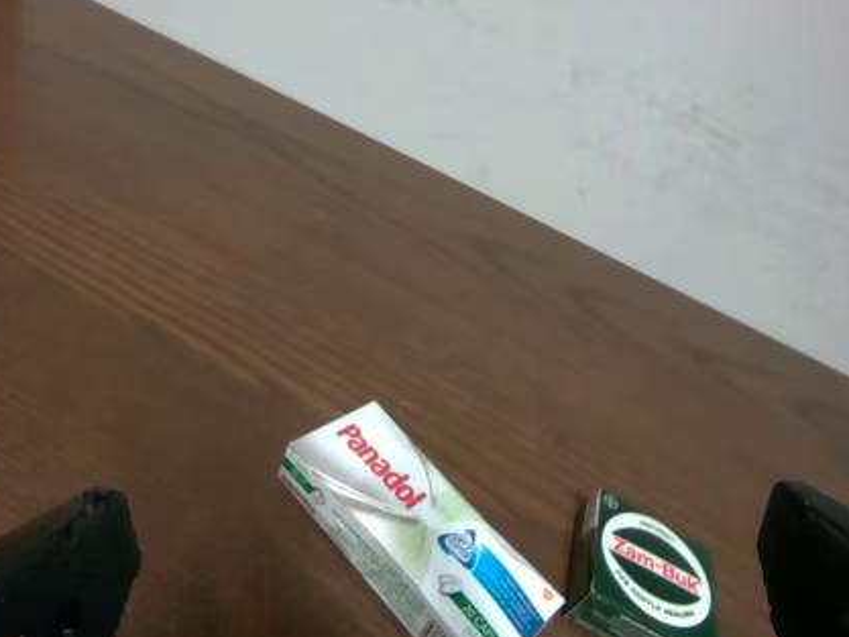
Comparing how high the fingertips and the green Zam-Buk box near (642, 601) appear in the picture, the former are higher.
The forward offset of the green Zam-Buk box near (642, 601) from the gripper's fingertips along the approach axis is 122 mm.
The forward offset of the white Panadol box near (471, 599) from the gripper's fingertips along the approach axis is 98 mm.
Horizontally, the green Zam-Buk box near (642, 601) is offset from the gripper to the right.
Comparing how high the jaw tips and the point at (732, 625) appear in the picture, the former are higher.
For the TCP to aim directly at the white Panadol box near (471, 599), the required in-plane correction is 15 mm right and 140 mm down.
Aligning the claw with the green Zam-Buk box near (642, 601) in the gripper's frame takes 90 mm right and 172 mm down.
